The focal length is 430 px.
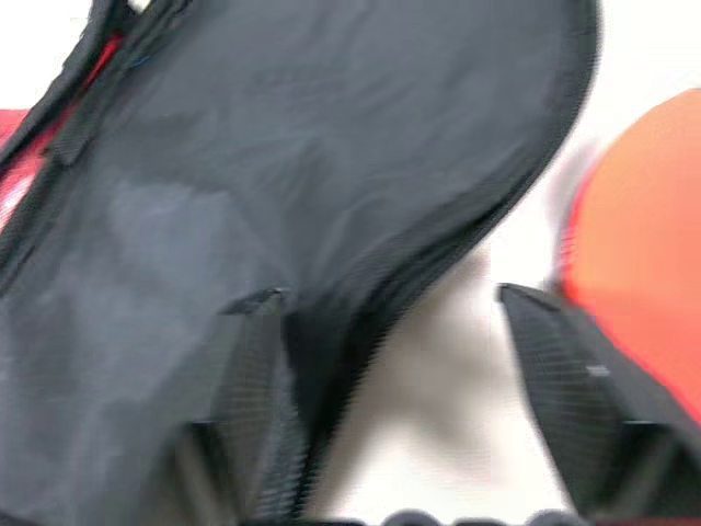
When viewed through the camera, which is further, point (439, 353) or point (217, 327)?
point (439, 353)

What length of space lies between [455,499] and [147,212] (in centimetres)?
13.2

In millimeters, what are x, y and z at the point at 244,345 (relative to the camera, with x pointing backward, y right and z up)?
(-78, -18, -15)

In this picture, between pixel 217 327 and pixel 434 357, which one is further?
pixel 434 357

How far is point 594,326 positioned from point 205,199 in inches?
4.68

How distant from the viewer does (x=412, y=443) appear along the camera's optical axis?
0.12 metres

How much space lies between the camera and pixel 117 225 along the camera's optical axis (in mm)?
151

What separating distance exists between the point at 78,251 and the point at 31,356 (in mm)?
37

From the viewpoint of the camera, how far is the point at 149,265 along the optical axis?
141mm

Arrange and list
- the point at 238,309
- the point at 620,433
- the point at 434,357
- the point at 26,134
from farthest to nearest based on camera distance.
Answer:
1. the point at 26,134
2. the point at 434,357
3. the point at 238,309
4. the point at 620,433

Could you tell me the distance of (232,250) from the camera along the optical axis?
13.4 cm

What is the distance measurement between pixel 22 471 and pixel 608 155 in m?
0.20

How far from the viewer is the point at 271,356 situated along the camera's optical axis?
9.3 cm

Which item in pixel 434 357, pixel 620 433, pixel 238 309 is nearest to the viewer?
pixel 620 433

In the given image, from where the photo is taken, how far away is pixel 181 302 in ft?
0.43

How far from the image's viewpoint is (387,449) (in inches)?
4.58

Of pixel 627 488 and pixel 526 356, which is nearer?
pixel 627 488

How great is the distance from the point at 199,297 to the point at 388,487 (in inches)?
2.98

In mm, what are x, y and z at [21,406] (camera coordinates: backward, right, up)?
(-128, -97, -44)

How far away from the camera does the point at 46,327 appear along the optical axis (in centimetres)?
13.9

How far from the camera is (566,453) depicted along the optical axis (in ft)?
0.25

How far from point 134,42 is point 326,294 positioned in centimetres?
16.8

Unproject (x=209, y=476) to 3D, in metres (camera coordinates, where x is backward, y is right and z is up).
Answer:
(-0.065, -0.020, -0.033)
